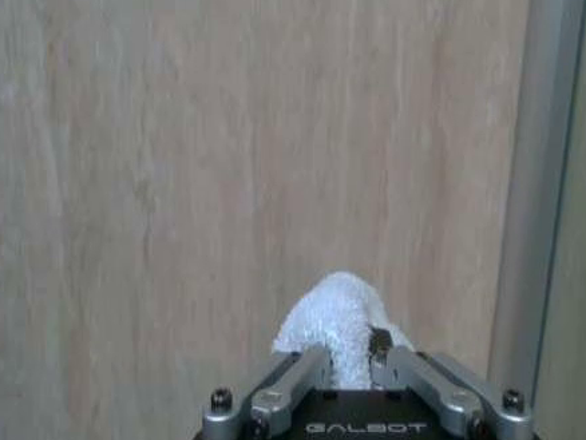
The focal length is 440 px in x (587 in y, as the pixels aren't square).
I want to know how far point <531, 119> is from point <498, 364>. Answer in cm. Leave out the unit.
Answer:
19.7
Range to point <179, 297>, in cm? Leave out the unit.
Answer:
40.0
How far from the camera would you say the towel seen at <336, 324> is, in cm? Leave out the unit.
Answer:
19.0
